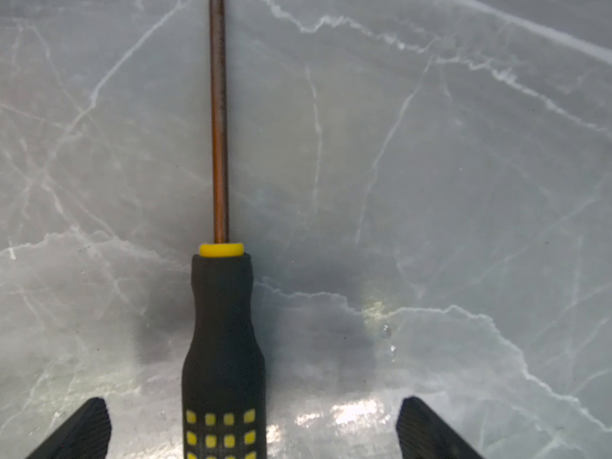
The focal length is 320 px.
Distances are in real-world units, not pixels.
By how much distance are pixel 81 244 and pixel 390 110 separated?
0.11m

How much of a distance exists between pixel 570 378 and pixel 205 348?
128mm

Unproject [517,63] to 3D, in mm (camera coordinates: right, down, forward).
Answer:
(67, -51, 115)

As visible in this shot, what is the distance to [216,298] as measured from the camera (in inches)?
3.56

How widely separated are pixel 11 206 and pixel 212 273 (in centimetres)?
7.5

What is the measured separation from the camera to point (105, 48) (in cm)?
9.6

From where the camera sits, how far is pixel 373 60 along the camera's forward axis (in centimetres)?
10.9

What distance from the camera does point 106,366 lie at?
10.3 centimetres

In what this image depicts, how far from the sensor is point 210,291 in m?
0.09

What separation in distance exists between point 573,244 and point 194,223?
0.13m

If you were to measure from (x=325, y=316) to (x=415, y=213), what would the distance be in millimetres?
45

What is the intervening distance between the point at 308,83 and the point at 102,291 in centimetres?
9.6

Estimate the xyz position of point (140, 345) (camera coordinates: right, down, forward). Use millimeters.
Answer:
(-58, 38, 104)

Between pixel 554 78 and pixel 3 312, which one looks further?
pixel 554 78

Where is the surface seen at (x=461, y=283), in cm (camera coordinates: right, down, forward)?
(5.2, 1.7, 11.8)

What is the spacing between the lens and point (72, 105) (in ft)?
0.31

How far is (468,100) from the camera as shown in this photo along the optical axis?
0.11m

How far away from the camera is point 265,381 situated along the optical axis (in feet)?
0.31

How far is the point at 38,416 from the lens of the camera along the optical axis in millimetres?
101

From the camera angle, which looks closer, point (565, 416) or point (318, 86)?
point (318, 86)
